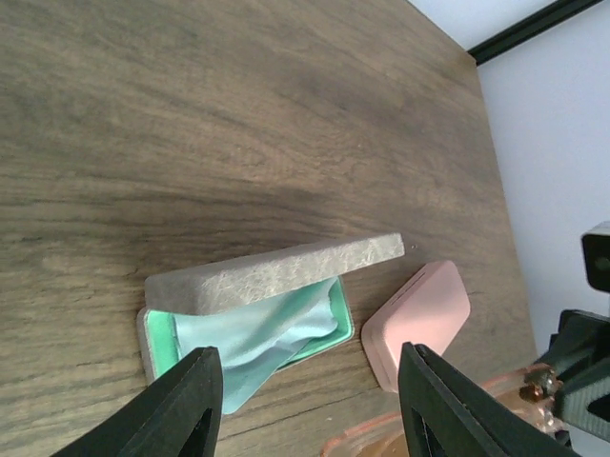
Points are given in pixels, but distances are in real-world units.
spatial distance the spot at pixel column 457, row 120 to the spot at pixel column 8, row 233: 60.8 cm
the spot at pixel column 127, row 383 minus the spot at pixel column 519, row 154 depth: -51.0 cm
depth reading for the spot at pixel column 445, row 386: 6.8 cm
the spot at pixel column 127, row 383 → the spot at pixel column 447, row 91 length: 60.6 cm
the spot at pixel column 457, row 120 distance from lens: 60.8 cm
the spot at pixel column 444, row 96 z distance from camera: 59.3 cm
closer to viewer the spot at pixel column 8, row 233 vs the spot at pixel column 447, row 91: The spot at pixel column 8, row 233
